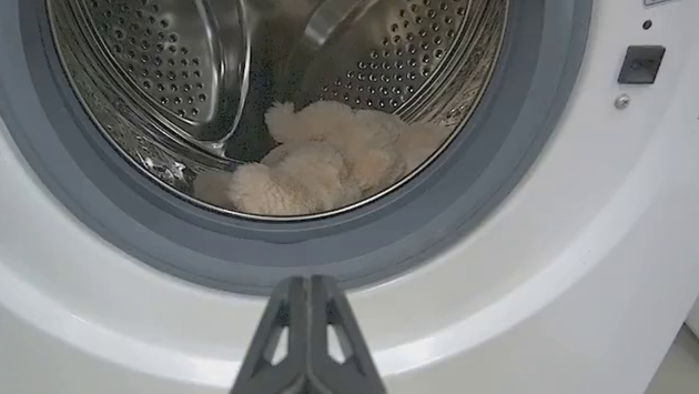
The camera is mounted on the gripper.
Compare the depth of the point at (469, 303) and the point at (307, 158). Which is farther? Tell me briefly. The point at (307, 158) is the farther one.
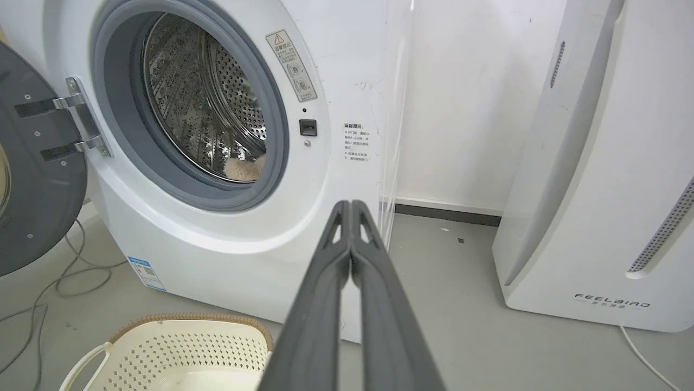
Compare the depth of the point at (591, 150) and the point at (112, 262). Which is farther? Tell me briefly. The point at (112, 262) is the farther one.
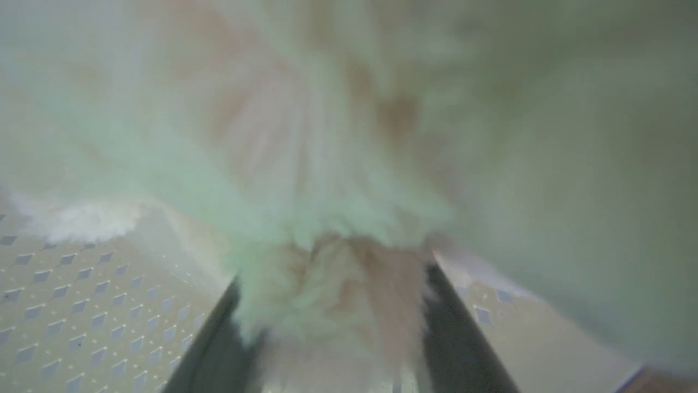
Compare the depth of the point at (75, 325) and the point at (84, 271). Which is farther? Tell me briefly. The point at (84, 271) is the farther one.
